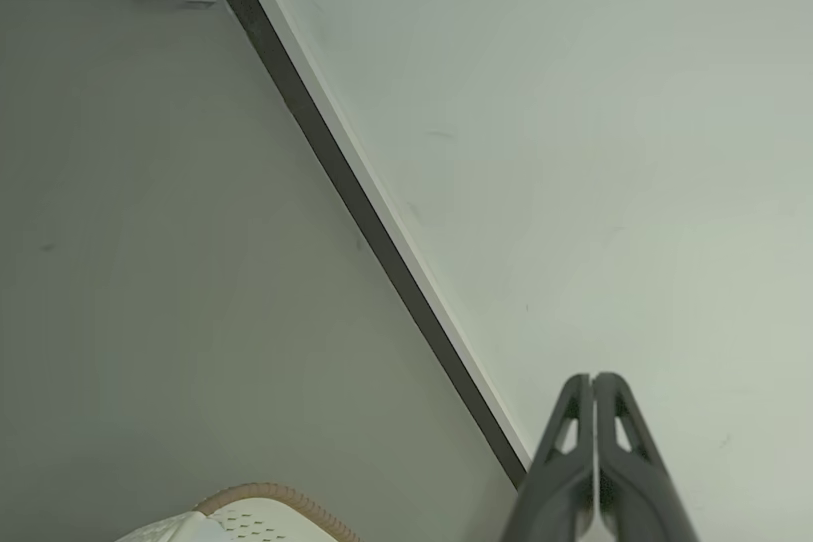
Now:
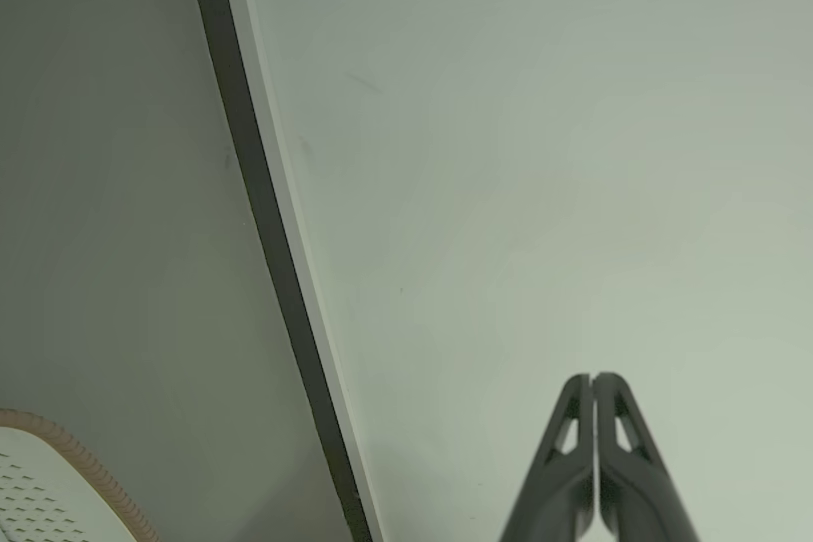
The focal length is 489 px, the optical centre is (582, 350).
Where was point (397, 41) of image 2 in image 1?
[456, 81]
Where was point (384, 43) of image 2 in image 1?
[446, 88]
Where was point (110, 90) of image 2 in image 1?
[255, 214]
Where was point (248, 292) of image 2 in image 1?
[405, 347]
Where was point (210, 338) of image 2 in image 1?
[387, 394]
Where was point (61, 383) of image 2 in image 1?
[288, 458]
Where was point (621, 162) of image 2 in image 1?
[698, 108]
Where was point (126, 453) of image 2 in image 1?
[350, 504]
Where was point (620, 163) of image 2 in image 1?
[697, 110]
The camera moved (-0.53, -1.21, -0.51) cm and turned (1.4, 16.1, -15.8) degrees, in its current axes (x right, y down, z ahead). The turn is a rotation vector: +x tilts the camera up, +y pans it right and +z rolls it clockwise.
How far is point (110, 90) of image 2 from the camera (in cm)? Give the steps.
Same point in image 1: (255, 214)
Lens distortion: too large to triangulate
Estimated depth ≈ 47.1 cm
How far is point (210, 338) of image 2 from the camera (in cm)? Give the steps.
Same point in image 1: (387, 394)
Lens distortion: too large to triangulate
Estimated depth ≈ 62.6 cm
